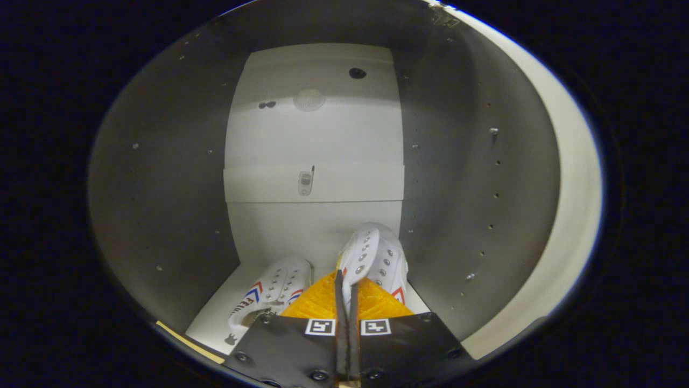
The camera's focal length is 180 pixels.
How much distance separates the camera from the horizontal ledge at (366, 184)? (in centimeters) 29 cm
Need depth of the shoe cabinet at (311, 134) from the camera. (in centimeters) 27 cm
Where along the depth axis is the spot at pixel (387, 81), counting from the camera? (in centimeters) 26 cm
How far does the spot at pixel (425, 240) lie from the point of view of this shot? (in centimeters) 22 cm
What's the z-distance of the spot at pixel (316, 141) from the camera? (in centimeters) 27 cm
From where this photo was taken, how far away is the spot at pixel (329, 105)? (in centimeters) 26 cm
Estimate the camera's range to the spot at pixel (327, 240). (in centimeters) 30 cm
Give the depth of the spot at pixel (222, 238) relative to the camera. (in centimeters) 24 cm
